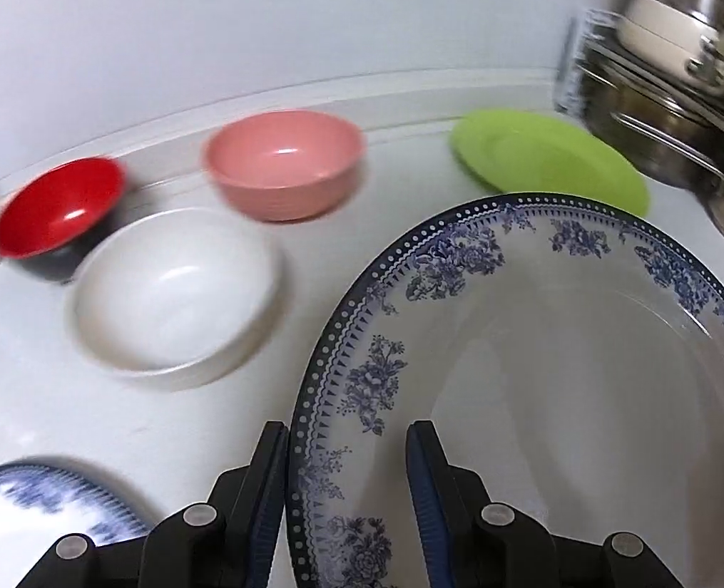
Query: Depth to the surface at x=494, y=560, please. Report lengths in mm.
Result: Looks like 65 mm.
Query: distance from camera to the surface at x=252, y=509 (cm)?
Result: It's 7.6 cm away.
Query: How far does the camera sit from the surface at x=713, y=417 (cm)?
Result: 13.1 cm, roughly.
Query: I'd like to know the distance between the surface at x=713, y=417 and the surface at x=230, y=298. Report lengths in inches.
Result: Just about 11.2 in.
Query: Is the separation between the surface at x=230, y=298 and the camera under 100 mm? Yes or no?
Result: No.
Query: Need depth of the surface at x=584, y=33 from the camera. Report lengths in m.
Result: 0.439 m, roughly.
